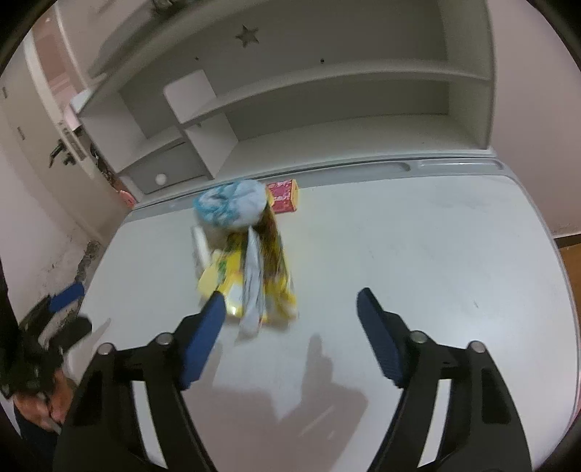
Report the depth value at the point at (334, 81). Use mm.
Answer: 225
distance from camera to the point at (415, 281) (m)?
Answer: 0.170
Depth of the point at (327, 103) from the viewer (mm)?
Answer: 375
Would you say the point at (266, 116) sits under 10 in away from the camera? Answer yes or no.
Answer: no
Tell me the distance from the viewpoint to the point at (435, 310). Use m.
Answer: 0.148
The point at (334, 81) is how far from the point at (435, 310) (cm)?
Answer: 27.5
